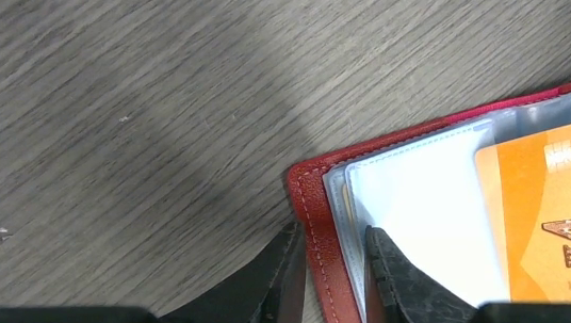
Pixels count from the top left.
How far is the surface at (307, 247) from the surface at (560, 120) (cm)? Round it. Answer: 10 centimetres.
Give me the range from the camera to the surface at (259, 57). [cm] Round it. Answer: 14 centimetres.
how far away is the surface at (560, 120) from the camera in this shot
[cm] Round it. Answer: 16 centimetres.
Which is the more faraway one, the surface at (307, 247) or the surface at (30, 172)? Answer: The surface at (307, 247).
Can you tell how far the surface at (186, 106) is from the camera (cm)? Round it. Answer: 13 centimetres.
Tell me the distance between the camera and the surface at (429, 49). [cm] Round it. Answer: 15 centimetres.
